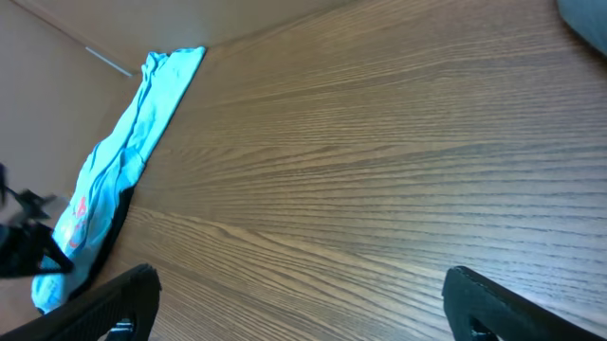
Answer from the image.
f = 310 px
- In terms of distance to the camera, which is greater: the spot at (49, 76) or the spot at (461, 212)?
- It would be the spot at (49, 76).
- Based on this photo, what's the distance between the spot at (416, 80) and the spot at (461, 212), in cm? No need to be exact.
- Around 16 cm.
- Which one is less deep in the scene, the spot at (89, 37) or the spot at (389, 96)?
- the spot at (389, 96)
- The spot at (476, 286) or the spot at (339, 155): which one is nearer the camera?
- That would be the spot at (476, 286).
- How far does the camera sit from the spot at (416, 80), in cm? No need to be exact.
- 35 cm, roughly.
